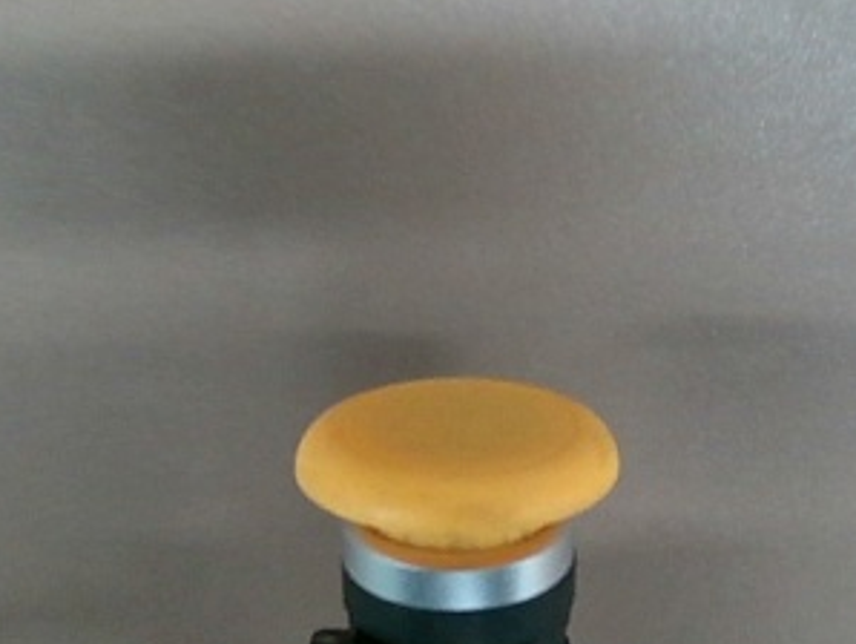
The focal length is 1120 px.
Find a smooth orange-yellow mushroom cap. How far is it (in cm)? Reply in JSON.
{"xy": [426, 461], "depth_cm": 13.3}
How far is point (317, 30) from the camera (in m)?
0.19
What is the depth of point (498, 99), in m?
0.19
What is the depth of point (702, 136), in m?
0.19
